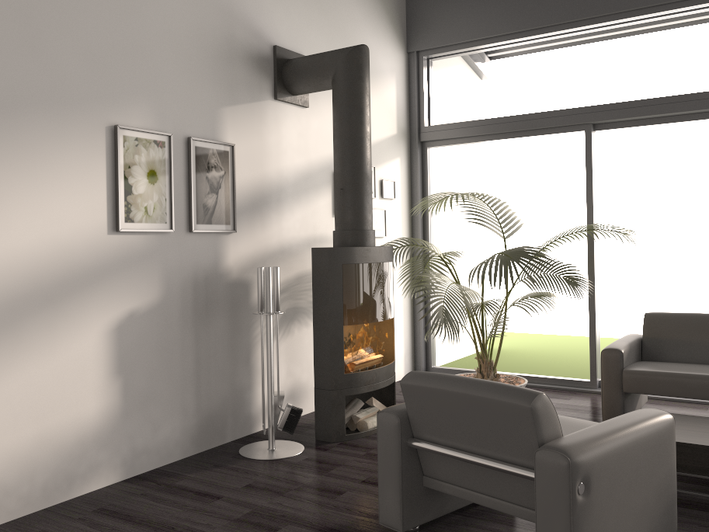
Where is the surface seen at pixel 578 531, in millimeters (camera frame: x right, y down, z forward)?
(755, 896, 2367)

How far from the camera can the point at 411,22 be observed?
6.45m

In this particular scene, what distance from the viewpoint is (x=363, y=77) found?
460cm

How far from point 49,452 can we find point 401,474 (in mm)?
1752

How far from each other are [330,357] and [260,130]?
1.63 m

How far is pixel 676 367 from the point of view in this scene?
4485 millimetres

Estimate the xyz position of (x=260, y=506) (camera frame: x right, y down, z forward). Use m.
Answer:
(-0.45, 1.16, 3.34)

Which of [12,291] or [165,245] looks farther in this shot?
[165,245]

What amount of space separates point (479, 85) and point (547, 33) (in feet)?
7.22

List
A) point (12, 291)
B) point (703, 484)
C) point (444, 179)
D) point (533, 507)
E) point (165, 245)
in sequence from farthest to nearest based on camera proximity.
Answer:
point (444, 179) > point (165, 245) > point (703, 484) > point (12, 291) > point (533, 507)

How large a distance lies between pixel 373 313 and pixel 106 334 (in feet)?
5.62

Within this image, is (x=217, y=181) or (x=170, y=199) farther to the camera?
(x=217, y=181)

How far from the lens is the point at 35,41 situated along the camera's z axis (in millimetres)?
3291

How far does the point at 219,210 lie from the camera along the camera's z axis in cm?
435

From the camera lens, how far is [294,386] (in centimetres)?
504

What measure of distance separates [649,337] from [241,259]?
2969 millimetres

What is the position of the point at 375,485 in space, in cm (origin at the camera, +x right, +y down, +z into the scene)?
(11, 114, 362)

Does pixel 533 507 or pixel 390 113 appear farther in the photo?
pixel 390 113

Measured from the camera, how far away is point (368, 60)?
465cm

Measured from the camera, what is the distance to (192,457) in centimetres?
413

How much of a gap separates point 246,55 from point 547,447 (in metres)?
3.29

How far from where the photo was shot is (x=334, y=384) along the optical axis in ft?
14.4

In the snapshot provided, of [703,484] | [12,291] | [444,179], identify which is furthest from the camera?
[444,179]
